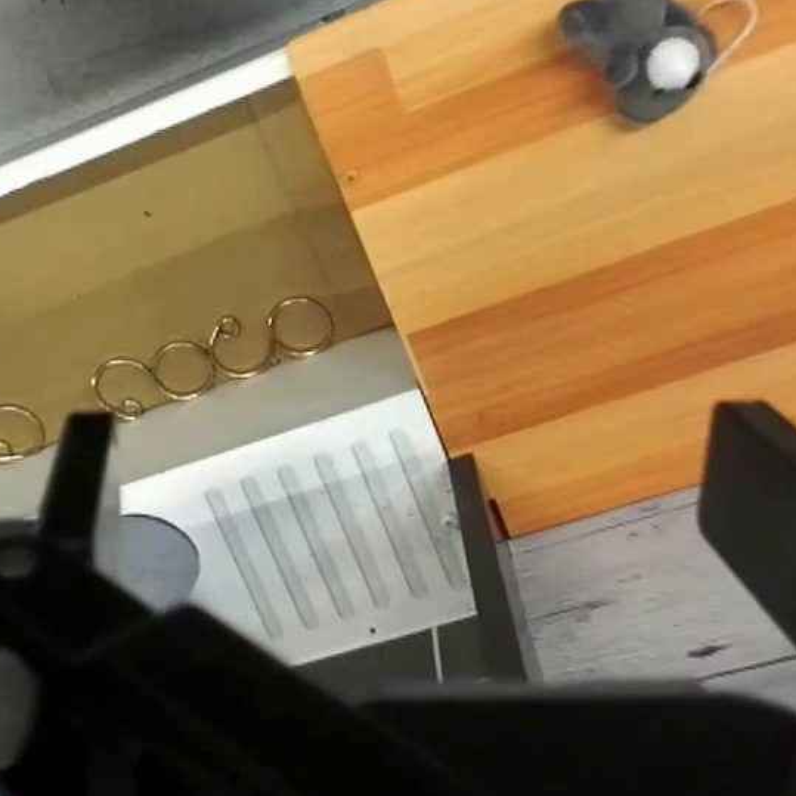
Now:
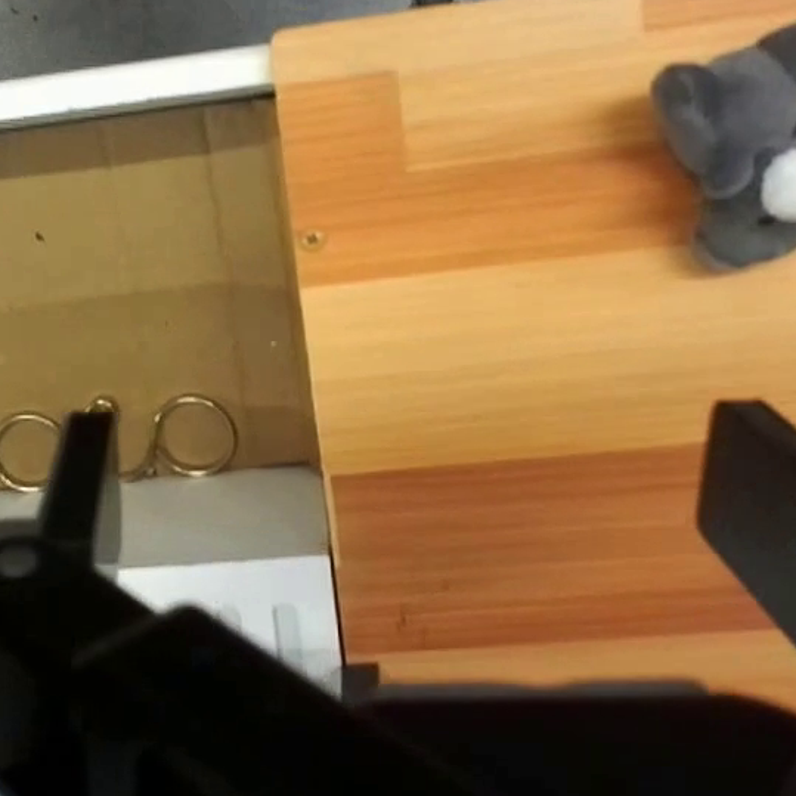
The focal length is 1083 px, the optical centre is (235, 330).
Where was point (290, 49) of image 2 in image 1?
[301, 51]
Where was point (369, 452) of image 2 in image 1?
[430, 311]
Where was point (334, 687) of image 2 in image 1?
[447, 477]
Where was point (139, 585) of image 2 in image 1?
[294, 443]
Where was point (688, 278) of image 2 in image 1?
[622, 134]
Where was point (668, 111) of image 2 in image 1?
[572, 37]
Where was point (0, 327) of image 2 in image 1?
[136, 285]
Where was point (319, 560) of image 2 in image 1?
[412, 393]
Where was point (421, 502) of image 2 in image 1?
[475, 337]
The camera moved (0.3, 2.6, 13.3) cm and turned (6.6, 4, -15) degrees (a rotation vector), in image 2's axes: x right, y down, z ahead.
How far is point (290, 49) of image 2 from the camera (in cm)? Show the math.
Match in image 1: (301, 51)
Lens distortion: small
Corrected for the turn = (301, 51) rotated by (-6.6, -4, 15) degrees = (278, 196)
Disparity in y = 196 - 49 = 147 px
Pixels from centre = 196 - 330 = -134 px
Depth = (focal length · move down - pixels from centre · move ahead) / disparity = (1083 · 2.6 - (-134) · 13.3) / 147 = (2815.8 - (-1782.2)) / 147 = 4598 / 147 = 31.3 cm
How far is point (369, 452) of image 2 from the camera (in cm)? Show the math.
Match in image 1: (430, 311)
Lens distortion: small
Corrected for the turn = (430, 311) rotated by (-6.6, -4, 15) degrees = (337, 476)
Disparity in x = 337 - 369 = -32 px
Pixels from centre = 337 - 235 = 102 px
Depth = (focal length · move right - pixels from centre · move ahead) / disparity = (1083 · 0.3 - 102 · 13.3) / (-32) = (324.9 - 1356.6) / (-32) = -1031.7 / (-32) = 32.2 cm
